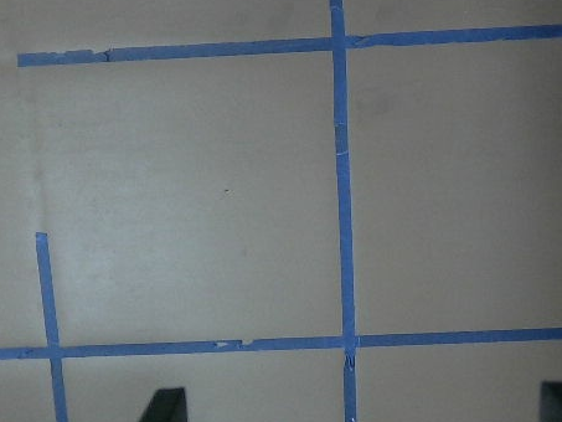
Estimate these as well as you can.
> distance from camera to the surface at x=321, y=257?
47 cm
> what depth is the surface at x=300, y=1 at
43 cm
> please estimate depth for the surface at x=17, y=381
51 cm
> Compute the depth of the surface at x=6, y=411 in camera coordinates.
51 cm
